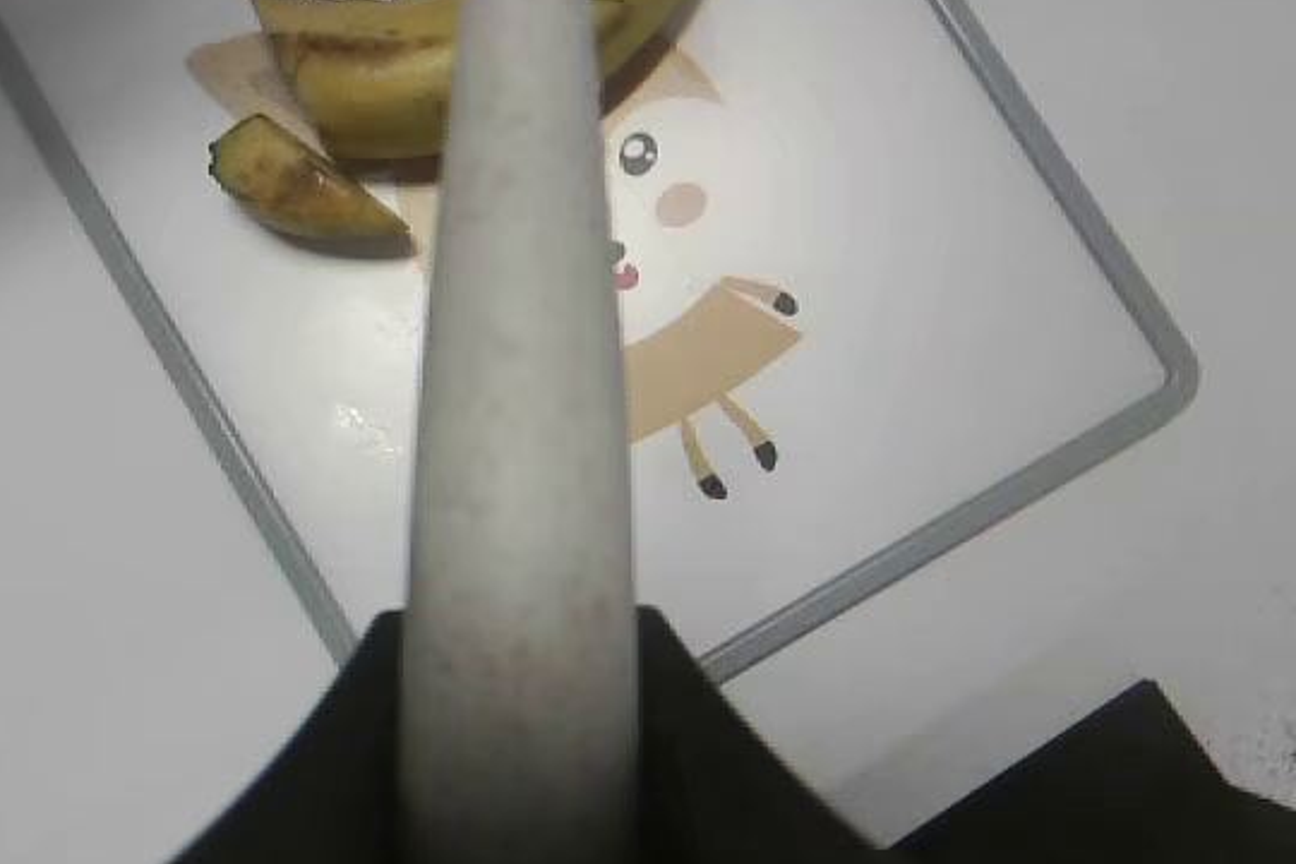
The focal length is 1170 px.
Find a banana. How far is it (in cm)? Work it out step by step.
Pixel: (284, 181)
Opposite edges: (227, 134), (354, 237)
Apparent size = √((354 − 227)² + (237 − 134)²) = 164 px
Actual size ≈ 3.9 cm
Depth = focal length × actual size / apparent size = 1170 × 3.9 / 164 = 27.8 cm
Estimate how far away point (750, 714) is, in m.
0.30
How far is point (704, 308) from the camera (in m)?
0.30
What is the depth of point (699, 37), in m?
0.30
